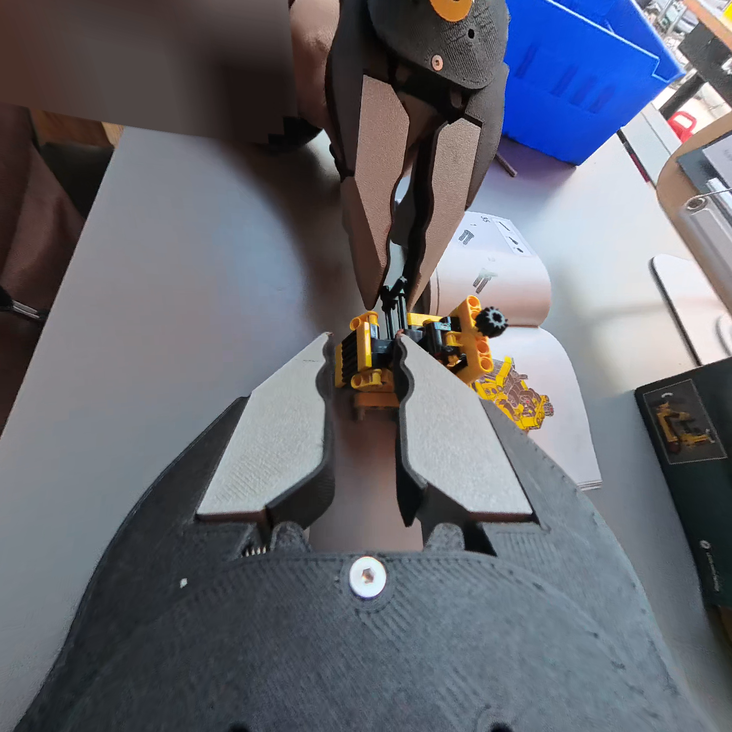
the point at [368, 12] or the point at [287, 529] nearer to camera
Reply in plain English.
Between the point at [368, 12] and the point at [287, 529], the one more in the foreground is the point at [287, 529].
Depth to the point at [203, 644], please. I need it in centimeters. Reply in plain English.
The distance between the lens and the point at [203, 644] is 4.3 centimetres.
Which has the larger distance to the camera, the point at [108, 503] or the point at [491, 200]? Reply in plain English.
Of the pair the point at [108, 503] and the point at [491, 200], the one farther out is the point at [491, 200].
Tell me the distance from the viewpoint to the point at [493, 2]. I need it in centimeters. Reply in plain English.
Along the camera's viewing axis, the point at [493, 2] is 14.3 centimetres out.
what is distance of the point at [559, 376] to the camera
I need it in centimeters. Reply in plain English.
Relative to the camera, the point at [559, 376] sits at a depth of 21.3 centimetres.
Could you tell me how far apart the point at [287, 529] and the point at [203, 644] really are, in centimeters? Reply in plain English.
The actual distance between the point at [287, 529] and the point at [203, 644] is close to 1.9 centimetres.
